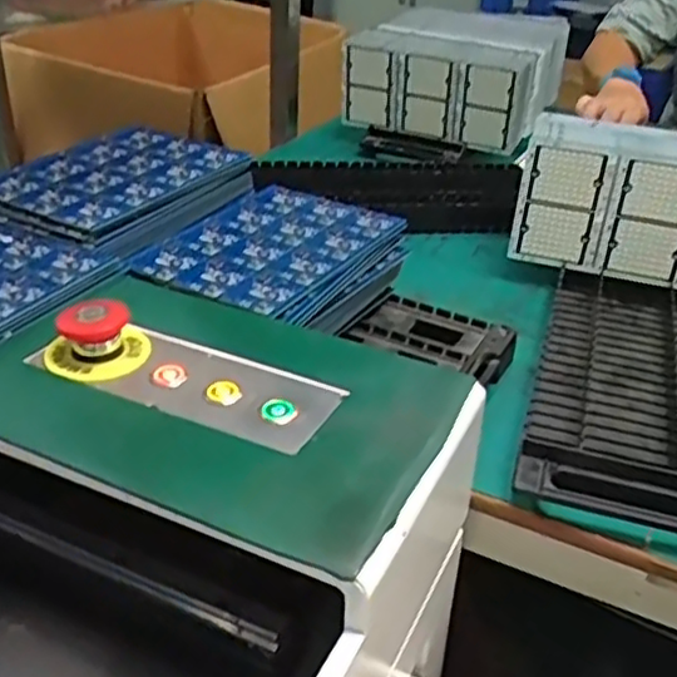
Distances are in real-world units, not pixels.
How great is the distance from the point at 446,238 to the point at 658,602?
49.7 cm

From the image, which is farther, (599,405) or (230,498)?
(599,405)

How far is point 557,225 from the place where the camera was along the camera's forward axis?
74.7 cm

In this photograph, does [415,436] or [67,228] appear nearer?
[415,436]

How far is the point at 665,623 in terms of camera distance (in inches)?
19.29

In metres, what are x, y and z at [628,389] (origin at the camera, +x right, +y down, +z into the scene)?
(0.228, 0.040, 0.613)

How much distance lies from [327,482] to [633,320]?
45.7 cm

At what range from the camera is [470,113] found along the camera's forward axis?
1063mm

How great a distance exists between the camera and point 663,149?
0.71 m

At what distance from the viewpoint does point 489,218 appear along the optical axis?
0.88m

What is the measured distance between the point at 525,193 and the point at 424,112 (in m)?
0.41

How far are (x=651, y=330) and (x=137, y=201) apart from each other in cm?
45.8

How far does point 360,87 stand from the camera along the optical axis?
3.671 ft

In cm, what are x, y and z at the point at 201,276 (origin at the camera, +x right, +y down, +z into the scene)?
(-9.8, -4.4, 55.9)

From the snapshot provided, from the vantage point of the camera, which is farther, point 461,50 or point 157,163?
point 461,50

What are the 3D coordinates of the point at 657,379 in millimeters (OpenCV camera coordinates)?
(256, 33, 627)

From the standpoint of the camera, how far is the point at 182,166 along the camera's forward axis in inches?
26.48

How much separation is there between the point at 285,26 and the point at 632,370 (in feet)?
2.38

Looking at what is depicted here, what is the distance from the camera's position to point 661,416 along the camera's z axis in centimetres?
58.4

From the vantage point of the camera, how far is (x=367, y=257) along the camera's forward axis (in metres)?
0.62

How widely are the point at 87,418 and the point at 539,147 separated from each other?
0.49m

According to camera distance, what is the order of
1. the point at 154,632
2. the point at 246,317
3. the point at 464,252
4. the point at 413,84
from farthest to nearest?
the point at 413,84 > the point at 464,252 > the point at 246,317 > the point at 154,632

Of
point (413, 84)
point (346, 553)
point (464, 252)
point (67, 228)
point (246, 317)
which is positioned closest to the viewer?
point (346, 553)
